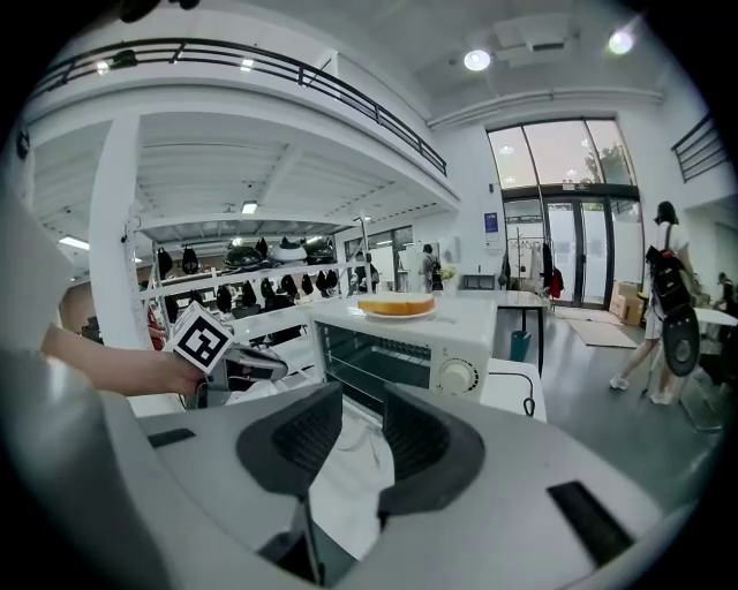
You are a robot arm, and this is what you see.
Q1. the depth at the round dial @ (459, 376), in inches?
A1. 7.7in

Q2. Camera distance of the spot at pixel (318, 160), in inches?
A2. 75.2in

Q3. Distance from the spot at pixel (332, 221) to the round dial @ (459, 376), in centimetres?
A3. 158.2cm

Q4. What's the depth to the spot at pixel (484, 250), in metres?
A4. 3.477m

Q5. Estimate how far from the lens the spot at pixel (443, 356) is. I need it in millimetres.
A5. 221mm

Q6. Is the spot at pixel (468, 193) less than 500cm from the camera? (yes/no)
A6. yes

